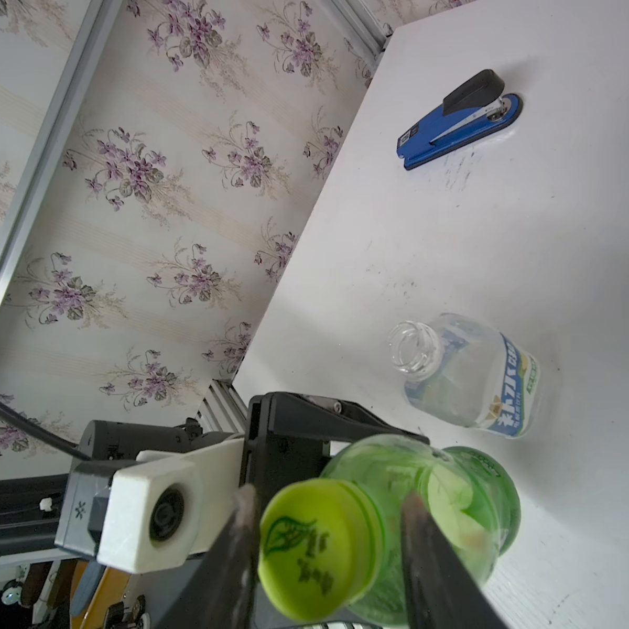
Q1. So how far away from us is the cap seen at (317, 551) in this picture? [inches]
A1. Looks like 3.5 in.

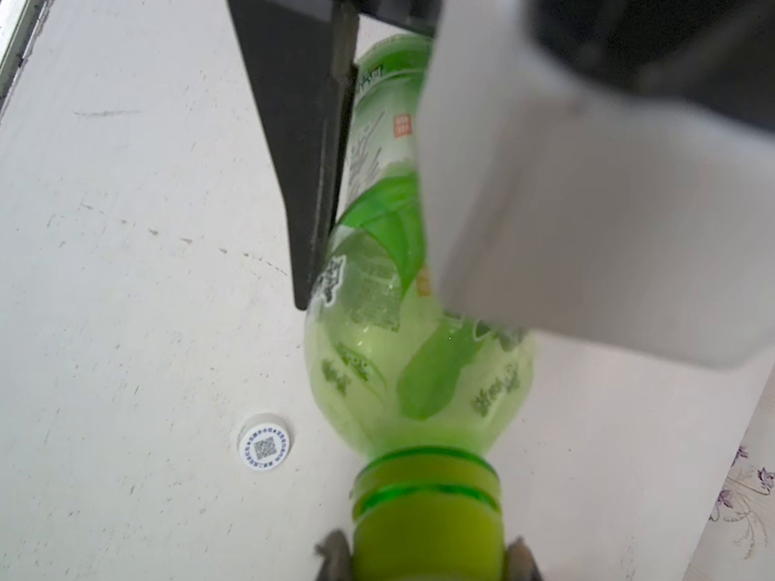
Q2. So how far away from us is the white cap seen at (264, 447) in this picture? [inches]
A2. Looks like 12.0 in.

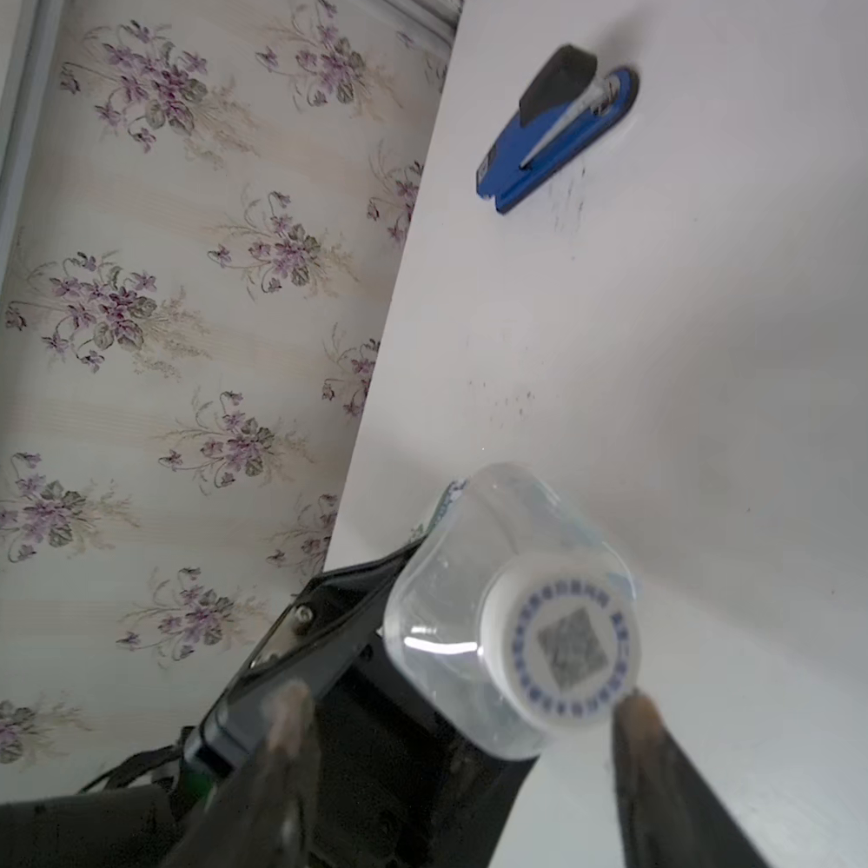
Q3. So how far away from us is the white cap seen at (568, 645) in this picture? [inches]
A3. Looks like 4.6 in.

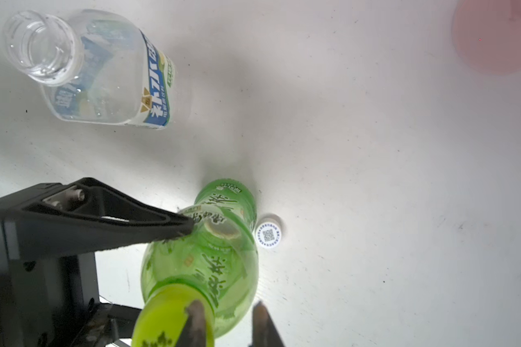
Q4. So how far away from us is the white cap seen at (268, 233) in this picture? [inches]
A4. Looks like 12.3 in.

